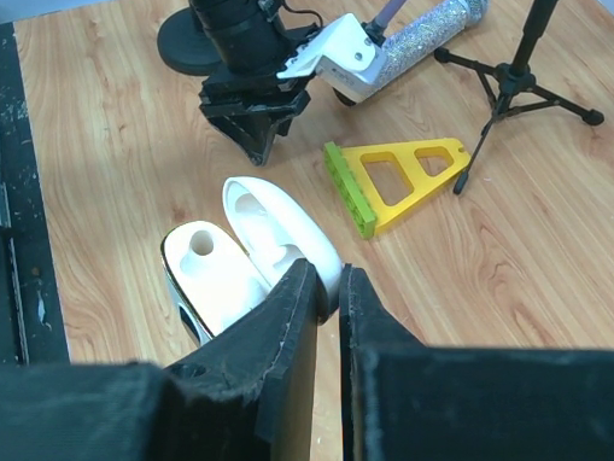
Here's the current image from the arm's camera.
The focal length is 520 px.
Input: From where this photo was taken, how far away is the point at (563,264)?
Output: That's 45.8 centimeters.
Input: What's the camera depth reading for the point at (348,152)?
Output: Roughly 50.9 centimeters from the viewpoint.
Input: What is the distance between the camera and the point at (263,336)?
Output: It's 9.3 centimeters away.
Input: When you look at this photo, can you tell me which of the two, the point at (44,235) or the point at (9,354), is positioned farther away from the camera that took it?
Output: That would be the point at (44,235).
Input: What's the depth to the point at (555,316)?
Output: The depth is 43.4 centimeters.
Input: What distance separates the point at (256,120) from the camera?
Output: It's about 44.4 centimeters away.
